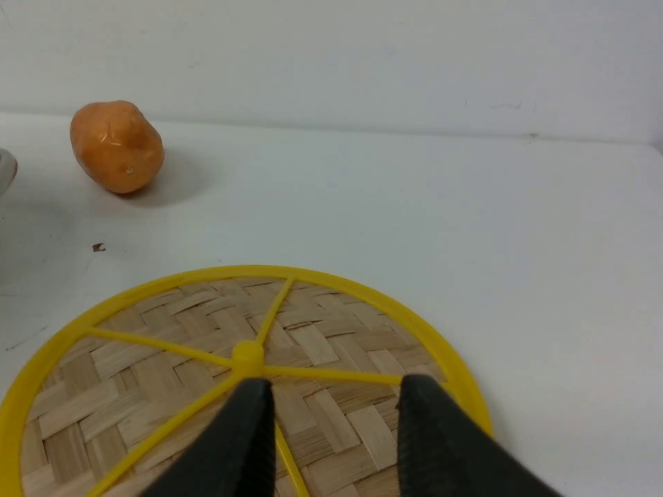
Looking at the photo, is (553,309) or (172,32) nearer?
(553,309)

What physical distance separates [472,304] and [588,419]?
0.312 feet

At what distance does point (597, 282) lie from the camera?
40.5 cm

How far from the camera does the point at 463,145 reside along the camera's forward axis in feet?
1.850

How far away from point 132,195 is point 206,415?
25.5 centimetres

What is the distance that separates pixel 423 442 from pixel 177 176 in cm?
43.5

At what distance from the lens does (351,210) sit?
0.467m

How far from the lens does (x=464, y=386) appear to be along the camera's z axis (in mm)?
308

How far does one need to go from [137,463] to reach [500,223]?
0.308m

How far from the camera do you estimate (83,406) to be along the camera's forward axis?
10.94 inches

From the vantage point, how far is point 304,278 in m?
0.375

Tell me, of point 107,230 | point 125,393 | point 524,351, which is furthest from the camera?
point 107,230

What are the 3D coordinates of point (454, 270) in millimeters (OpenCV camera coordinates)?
(80, 15, 410)

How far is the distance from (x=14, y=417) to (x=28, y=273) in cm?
13.9

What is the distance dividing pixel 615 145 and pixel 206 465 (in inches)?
22.64

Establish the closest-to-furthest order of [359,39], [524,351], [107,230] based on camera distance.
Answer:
[524,351] < [107,230] < [359,39]

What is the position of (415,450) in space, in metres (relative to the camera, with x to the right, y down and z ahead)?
(0.014, 0.033, 0.102)

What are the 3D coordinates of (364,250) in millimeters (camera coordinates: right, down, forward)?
(22, 2, 424)

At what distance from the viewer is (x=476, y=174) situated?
519mm

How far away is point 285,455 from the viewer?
25.5cm

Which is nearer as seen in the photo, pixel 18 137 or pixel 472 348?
pixel 472 348

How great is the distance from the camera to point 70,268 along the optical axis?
397 mm

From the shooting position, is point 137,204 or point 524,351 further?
point 137,204
